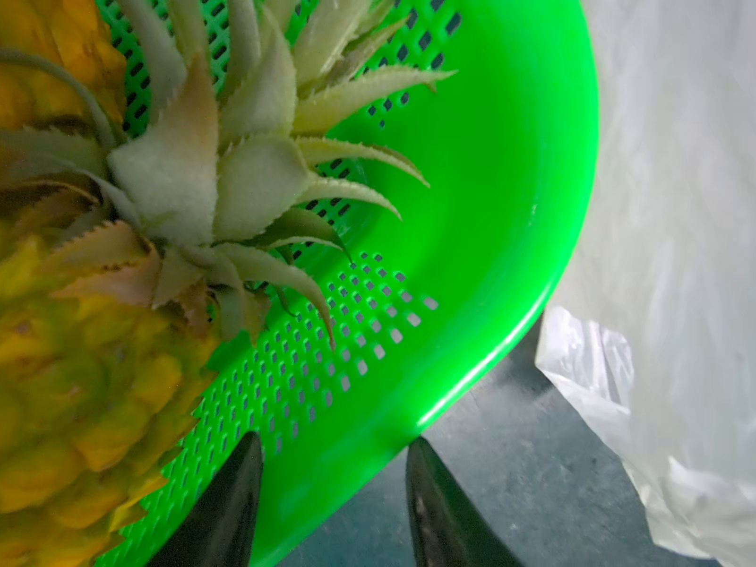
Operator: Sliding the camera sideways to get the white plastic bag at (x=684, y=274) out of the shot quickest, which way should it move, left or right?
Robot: left
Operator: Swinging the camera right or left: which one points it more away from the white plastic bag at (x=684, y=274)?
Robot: left
